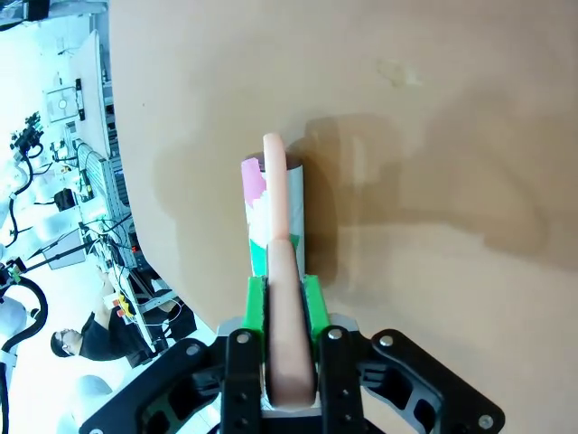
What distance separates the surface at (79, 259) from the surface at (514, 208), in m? 2.845 m.
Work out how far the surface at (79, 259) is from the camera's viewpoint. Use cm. 228.9 cm.
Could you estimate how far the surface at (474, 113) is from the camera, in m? 0.134 m.
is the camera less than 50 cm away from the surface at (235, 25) Yes.
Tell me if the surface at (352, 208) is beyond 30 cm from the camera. No.
